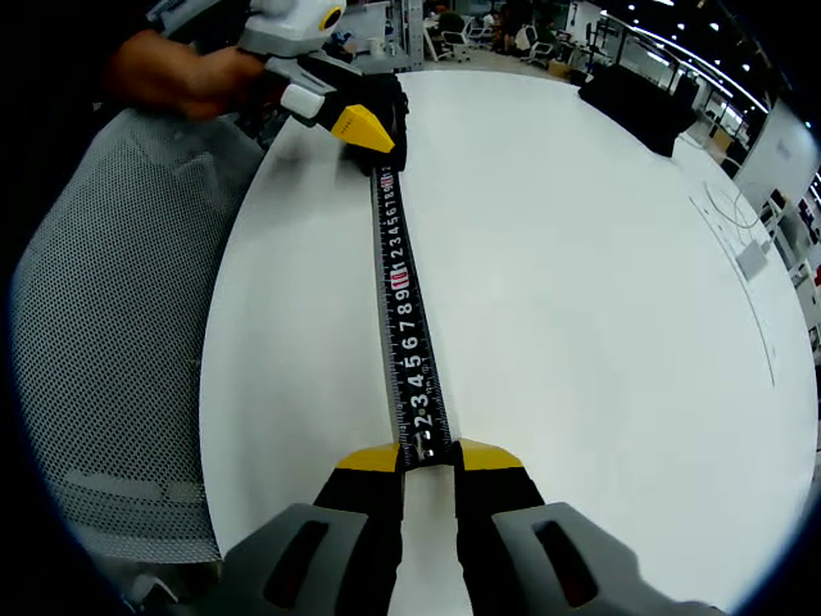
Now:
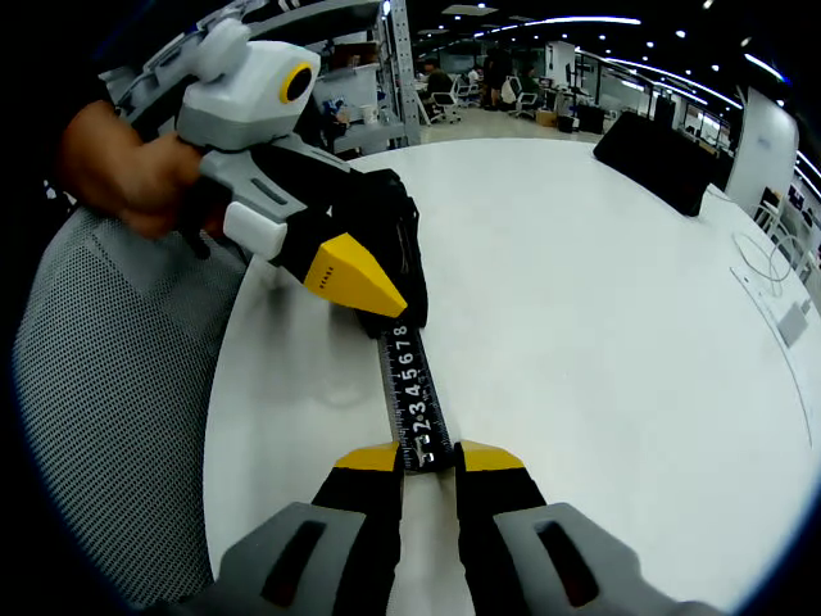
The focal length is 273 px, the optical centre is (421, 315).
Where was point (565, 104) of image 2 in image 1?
[580, 59]
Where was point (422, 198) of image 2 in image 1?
[417, 106]
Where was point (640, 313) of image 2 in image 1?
[581, 189]
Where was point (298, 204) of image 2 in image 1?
[331, 88]
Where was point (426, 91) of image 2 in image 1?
[436, 29]
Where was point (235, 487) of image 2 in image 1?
[249, 282]
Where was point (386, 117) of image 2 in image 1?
[392, 50]
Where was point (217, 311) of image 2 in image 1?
[242, 181]
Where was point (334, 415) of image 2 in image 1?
[337, 219]
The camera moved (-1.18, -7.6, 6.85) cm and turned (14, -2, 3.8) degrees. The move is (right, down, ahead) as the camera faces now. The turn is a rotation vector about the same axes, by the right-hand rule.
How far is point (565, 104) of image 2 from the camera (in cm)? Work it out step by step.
Match in image 1: (580, 59)
Lens distortion: too large to triangulate
Depth ≈ 311.7 cm
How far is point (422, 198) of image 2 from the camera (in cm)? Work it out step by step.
Match in image 1: (417, 106)
Lens distortion: too large to triangulate
Depth ≈ 28.5 cm
